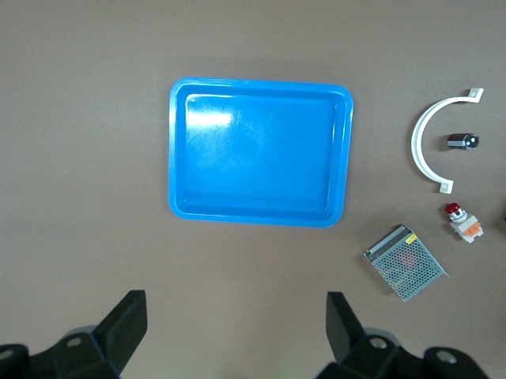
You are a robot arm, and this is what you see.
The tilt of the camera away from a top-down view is 9°.
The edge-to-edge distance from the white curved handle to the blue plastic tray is 120 mm.
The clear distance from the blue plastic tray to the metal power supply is 92 mm.
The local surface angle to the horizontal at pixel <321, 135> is 0°.
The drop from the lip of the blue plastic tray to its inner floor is 29 mm.
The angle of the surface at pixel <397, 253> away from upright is 89°.
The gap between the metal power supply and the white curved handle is 91 mm.
